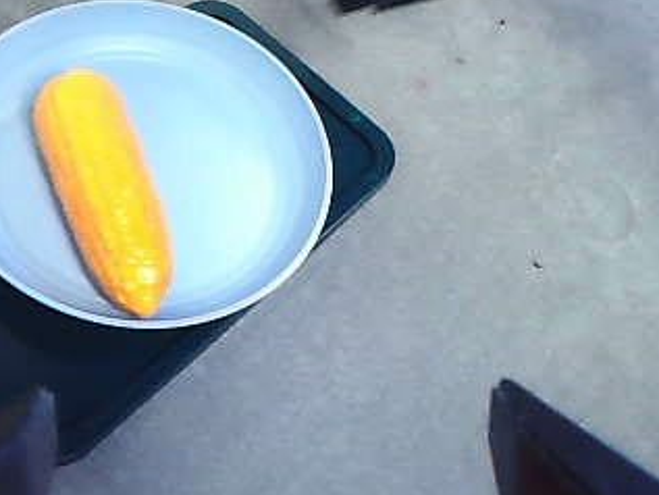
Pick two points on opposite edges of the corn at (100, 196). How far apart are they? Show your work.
True span ≈ 4.6 cm
Endpoints: (62, 210), (150, 178)
Span in the image = √((150 - 62)² + (210 - 178)²) = 94 px
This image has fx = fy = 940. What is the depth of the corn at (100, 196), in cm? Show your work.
Distance = focal length · true span / span in the image = 940 · 4.6 / 94 = 46.0 cm
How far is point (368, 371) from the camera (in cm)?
48.4
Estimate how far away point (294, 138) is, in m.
0.541
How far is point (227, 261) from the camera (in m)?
0.493
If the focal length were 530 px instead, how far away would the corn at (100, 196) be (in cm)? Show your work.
Distance = focal length · true span / span in the image = 530 · 4.6 / 94 = 25.9 cm
